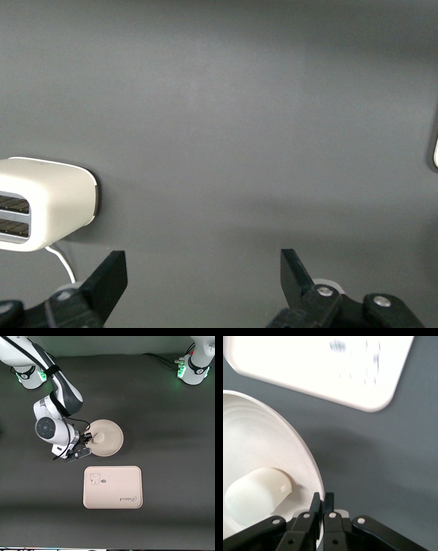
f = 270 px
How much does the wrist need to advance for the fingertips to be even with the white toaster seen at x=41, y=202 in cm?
26.3 cm
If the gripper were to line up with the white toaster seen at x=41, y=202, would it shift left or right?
Left
